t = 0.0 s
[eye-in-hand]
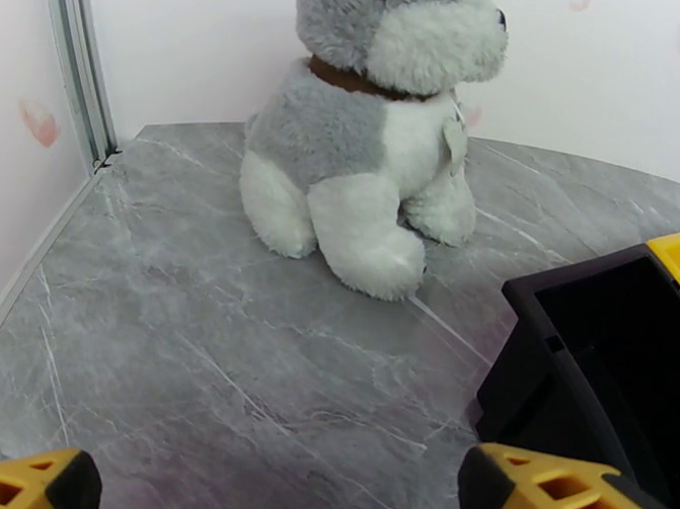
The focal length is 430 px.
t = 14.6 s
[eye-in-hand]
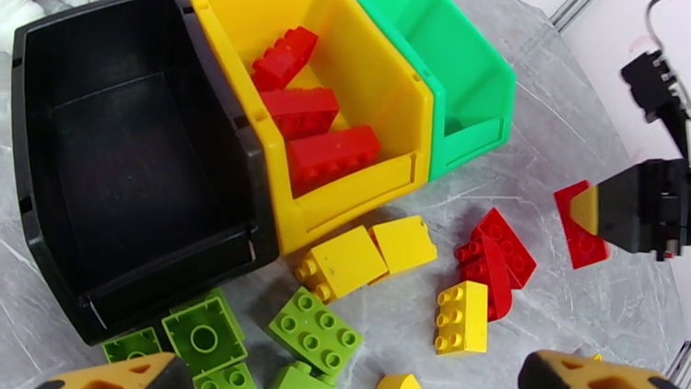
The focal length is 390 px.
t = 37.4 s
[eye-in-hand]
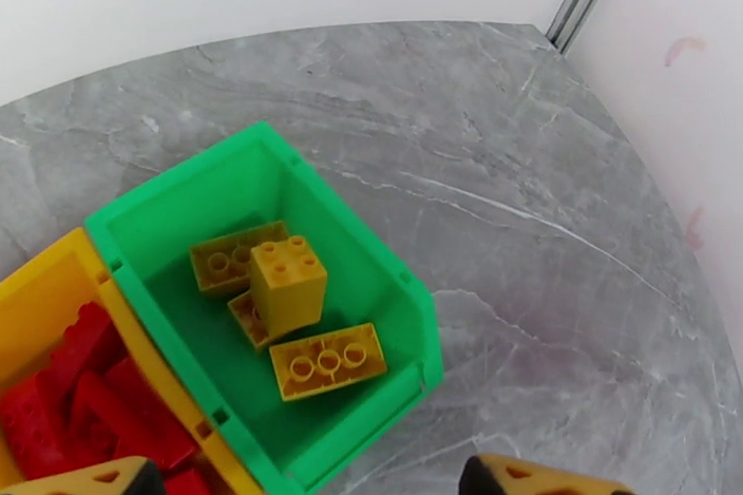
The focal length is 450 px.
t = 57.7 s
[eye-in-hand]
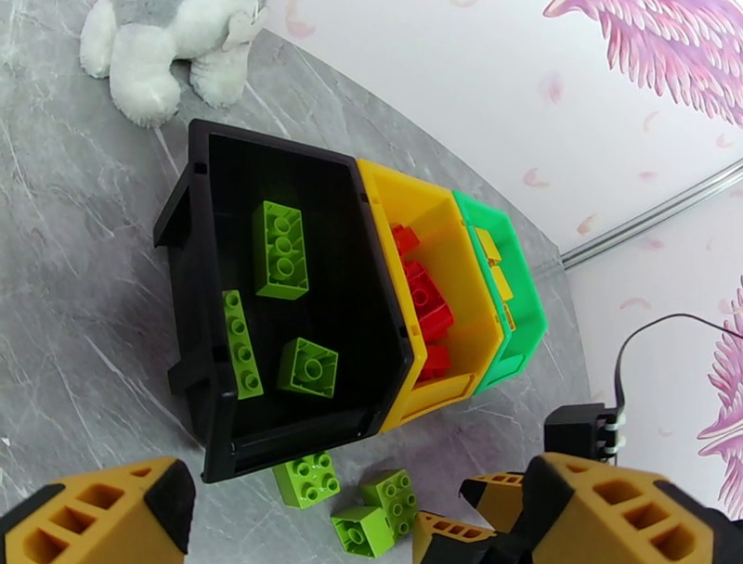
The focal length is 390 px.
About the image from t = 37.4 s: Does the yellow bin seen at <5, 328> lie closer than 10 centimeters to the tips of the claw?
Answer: no
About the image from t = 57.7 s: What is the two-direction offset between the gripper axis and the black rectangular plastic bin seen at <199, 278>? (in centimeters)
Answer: 6.9 centimeters to the left and 1.8 centimeters up, then it's aligned.
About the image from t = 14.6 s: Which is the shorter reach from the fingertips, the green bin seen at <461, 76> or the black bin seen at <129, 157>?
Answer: That would be the black bin.
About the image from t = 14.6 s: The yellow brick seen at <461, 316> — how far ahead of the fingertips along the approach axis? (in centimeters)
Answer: Roughly 11.3 centimeters ahead of the tips.
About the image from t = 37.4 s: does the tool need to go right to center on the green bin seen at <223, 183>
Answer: no
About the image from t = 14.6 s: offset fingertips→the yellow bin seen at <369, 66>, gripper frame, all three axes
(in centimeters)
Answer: Should be 0.8 centimeters to the right, 3.8 centimeters up and 21.7 centimeters forward.
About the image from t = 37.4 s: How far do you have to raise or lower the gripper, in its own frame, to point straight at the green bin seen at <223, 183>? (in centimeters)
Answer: Nudge it 0.7 centimeters up.
